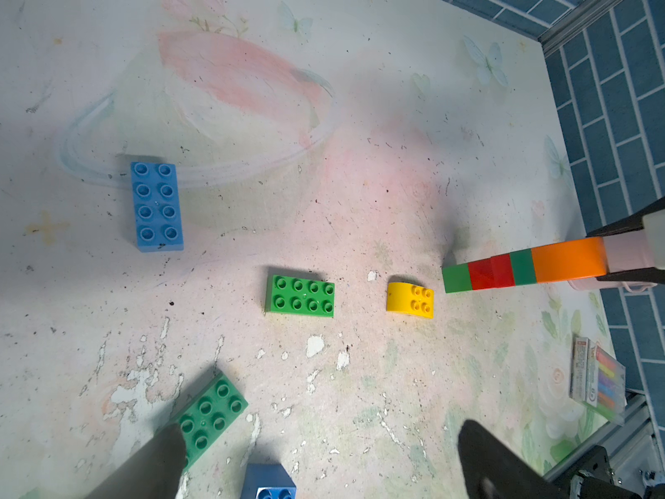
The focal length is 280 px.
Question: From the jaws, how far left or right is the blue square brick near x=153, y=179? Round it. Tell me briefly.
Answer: Close to 5 inches left.

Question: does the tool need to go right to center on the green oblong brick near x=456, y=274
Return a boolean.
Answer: True

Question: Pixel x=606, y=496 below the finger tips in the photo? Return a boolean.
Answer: True.

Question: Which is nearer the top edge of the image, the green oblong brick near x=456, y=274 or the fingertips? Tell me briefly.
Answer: The green oblong brick near x=456, y=274 is nearer the top of the image than the fingertips.

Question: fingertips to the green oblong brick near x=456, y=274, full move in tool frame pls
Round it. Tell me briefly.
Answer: Shift 7 inches right, 3 inches down and 10 inches forward.

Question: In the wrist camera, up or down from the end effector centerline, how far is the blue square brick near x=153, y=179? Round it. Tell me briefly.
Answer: Jog 2 inches up.

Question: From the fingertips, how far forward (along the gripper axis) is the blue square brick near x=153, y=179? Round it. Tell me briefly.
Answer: Close to 6 inches.

